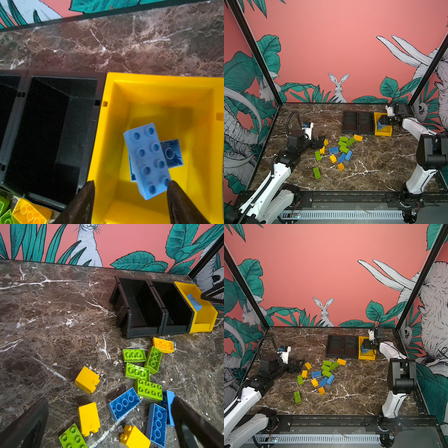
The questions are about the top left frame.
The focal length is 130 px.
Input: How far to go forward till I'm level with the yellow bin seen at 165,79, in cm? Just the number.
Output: 6.8
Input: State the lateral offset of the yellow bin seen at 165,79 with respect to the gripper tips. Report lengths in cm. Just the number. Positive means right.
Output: +3.8
